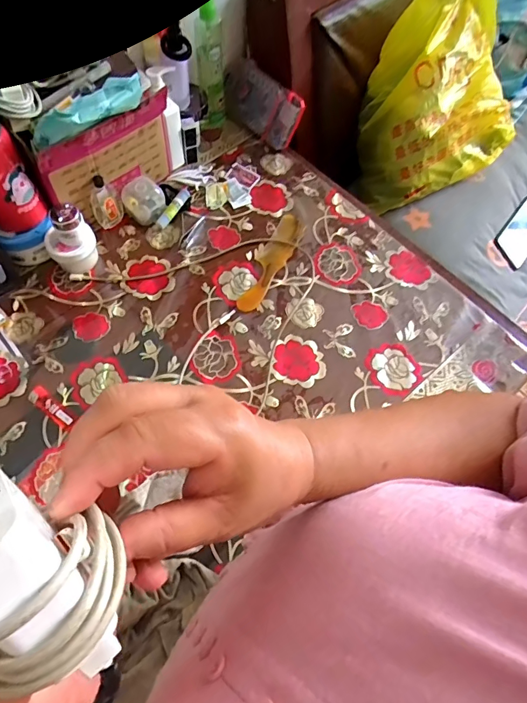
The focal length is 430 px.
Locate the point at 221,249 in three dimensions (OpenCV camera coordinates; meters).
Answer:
(-0.067, -0.159, 0.687)

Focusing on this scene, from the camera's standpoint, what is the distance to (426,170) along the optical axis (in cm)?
76.6

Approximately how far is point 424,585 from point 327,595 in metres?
0.043

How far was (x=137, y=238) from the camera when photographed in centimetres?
68.5

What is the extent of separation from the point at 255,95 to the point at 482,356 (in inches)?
22.09

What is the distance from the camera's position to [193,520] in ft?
0.590

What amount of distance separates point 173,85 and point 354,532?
0.673 m

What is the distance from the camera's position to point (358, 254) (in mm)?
694

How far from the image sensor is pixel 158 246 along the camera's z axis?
2.221 feet

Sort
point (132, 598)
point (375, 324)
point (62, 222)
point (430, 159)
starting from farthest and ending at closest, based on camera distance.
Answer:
1. point (430, 159)
2. point (375, 324)
3. point (62, 222)
4. point (132, 598)

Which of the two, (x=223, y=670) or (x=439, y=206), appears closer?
(x=223, y=670)

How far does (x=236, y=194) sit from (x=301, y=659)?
0.675 m

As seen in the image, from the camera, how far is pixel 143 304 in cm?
63.1

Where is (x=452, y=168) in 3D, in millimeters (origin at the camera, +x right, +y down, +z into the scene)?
(329, -318, 783)

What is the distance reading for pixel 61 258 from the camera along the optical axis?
613 millimetres

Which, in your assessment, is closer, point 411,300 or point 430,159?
point 411,300

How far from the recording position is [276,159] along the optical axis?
0.771m

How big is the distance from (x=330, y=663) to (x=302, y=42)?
787mm

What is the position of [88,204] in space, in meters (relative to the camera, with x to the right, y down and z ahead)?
(-0.259, -0.217, 0.642)

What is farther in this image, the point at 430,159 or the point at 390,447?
the point at 430,159

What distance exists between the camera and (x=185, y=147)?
0.727 meters

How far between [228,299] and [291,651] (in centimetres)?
51.2

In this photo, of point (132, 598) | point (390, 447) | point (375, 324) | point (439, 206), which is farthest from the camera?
point (439, 206)
